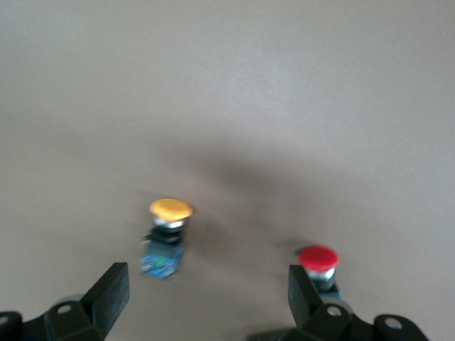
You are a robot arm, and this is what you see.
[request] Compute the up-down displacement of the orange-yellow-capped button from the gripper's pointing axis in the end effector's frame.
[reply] 0.009m up
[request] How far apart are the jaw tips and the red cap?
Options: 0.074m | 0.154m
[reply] 0.154m
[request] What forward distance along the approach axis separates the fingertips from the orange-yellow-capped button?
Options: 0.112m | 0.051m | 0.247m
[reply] 0.112m
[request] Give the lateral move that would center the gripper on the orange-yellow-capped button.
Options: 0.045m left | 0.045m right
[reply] 0.045m left
